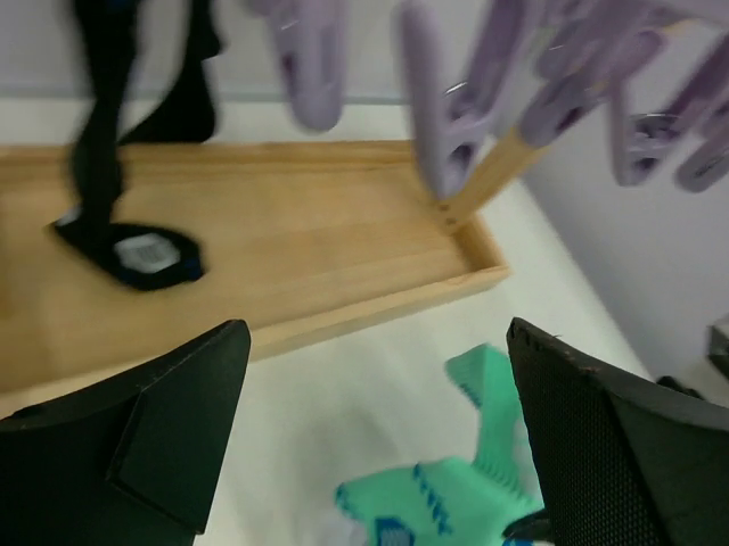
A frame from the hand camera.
**Turned a quarter turn clockwise, would the black sock seen at column 183, row 118 sit above the mint-green sock seen at column 453, row 501 in the picture?**
yes

**Approaching the black sock seen at column 183, row 118 to sweep it over to the mint-green sock seen at column 453, row 501: come at it from the right or left, in camera terms?**
left

